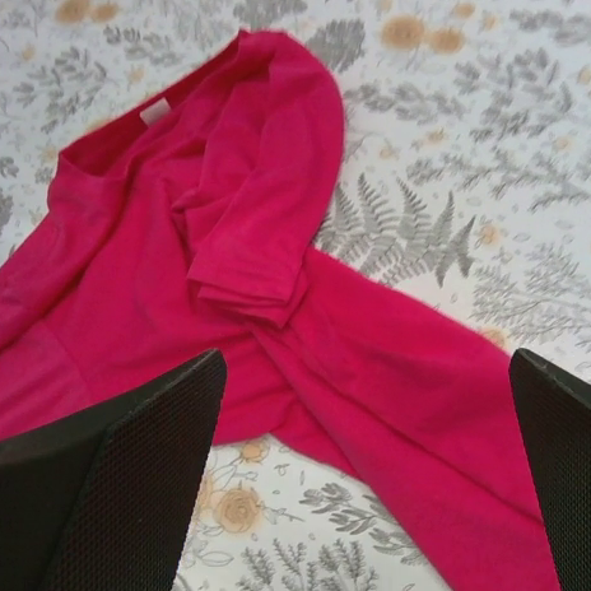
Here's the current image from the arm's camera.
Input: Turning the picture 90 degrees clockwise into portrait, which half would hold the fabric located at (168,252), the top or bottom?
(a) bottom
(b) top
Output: b
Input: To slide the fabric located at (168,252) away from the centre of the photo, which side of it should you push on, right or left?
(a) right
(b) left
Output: a
